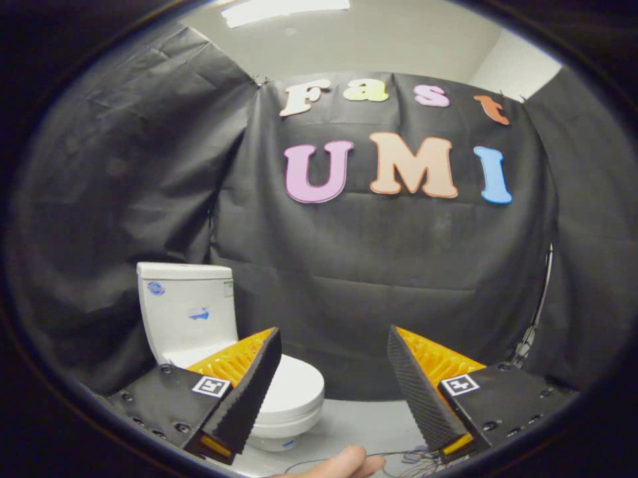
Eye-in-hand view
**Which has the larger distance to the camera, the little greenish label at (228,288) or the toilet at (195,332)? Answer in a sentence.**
Of the pair the little greenish label at (228,288) and the toilet at (195,332), the one farther out is the little greenish label.

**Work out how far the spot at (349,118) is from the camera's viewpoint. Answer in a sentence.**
The spot at (349,118) lies at roughly 84.1 centimetres from the camera.

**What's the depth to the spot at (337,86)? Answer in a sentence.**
From the look of it, the spot at (337,86) is 90.1 centimetres from the camera.

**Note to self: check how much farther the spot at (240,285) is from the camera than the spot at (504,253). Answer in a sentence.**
The spot at (240,285) is more remote from the camera than the spot at (504,253) by 33.5 centimetres.

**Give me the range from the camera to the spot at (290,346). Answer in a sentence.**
The distance between the lens and the spot at (290,346) is 81.5 centimetres.

